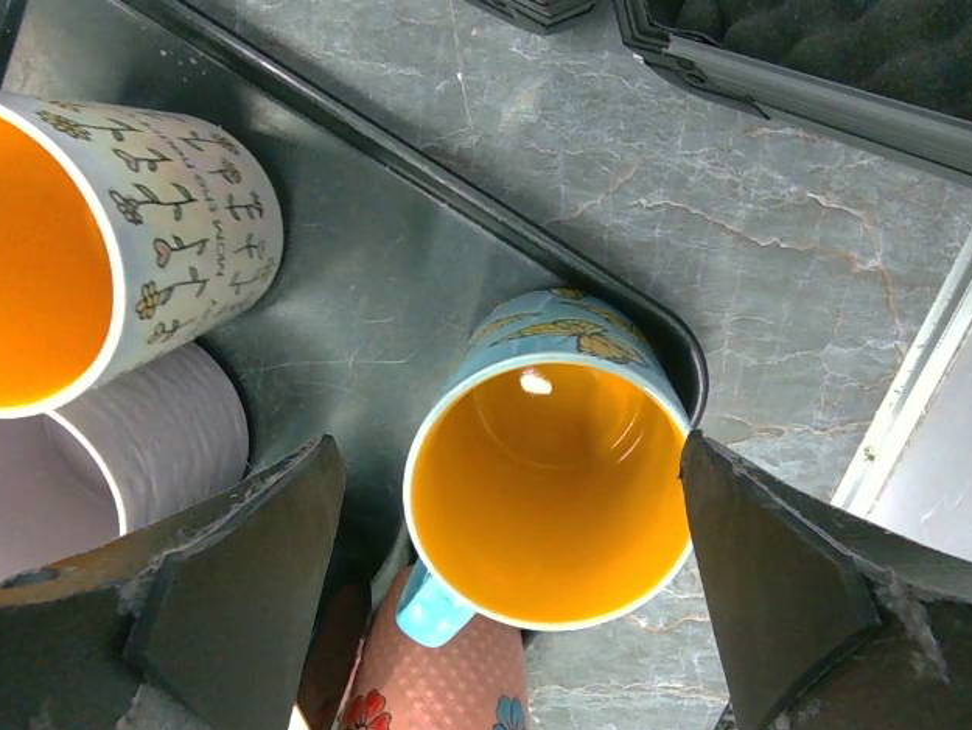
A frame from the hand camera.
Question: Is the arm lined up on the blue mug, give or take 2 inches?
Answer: No.

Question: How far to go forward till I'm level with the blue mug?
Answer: The fingertips would come level with the blue mug after a forward move of 2.4 inches.

